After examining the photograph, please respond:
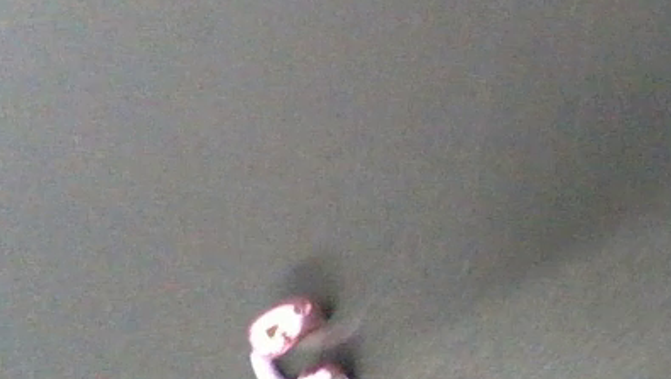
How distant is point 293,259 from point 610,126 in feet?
0.276

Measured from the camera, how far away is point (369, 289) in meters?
0.176

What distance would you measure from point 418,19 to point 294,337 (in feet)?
0.260

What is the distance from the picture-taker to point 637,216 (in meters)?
0.144

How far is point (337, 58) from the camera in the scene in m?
0.186

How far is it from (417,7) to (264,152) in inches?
2.11

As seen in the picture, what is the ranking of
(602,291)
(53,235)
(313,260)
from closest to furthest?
(602,291), (313,260), (53,235)

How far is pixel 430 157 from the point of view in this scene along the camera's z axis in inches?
6.71

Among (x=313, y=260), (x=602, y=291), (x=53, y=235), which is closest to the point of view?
(x=602, y=291)

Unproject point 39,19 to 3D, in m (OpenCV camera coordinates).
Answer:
(-0.087, -0.050, 0.243)

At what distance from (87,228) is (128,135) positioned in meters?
0.031

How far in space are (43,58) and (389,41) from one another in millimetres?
118

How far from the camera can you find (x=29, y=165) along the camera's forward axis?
0.792ft

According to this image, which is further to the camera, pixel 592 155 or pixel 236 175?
pixel 236 175

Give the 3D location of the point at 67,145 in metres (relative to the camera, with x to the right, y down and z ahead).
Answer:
(-0.078, -0.012, 0.234)

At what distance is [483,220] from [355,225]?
33mm

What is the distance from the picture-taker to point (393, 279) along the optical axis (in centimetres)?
17.3

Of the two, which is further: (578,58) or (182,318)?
(182,318)

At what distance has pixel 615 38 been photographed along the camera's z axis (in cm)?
15.0

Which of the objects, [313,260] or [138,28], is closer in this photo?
[313,260]

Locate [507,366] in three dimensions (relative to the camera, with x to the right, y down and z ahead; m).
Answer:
(0.038, 0.039, 0.156)

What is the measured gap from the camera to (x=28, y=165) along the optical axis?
0.242m

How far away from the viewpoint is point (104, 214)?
8.80 inches
